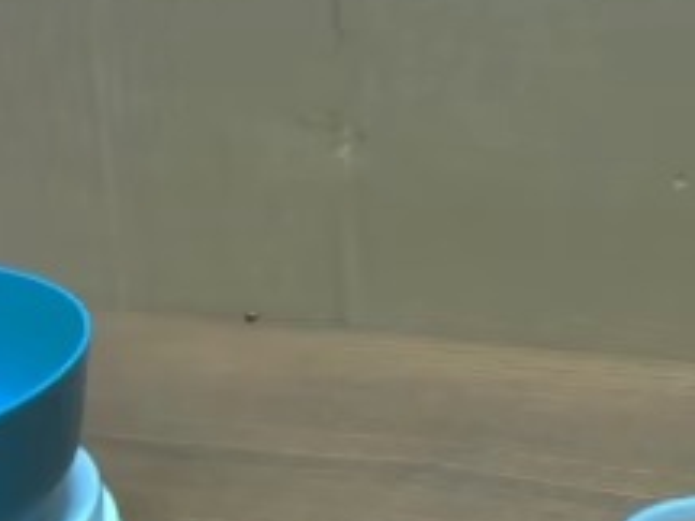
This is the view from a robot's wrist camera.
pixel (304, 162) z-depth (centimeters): 63.3
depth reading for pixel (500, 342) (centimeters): 63.2
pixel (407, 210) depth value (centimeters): 62.3
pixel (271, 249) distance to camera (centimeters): 65.8
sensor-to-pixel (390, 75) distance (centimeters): 59.9
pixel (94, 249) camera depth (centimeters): 69.4
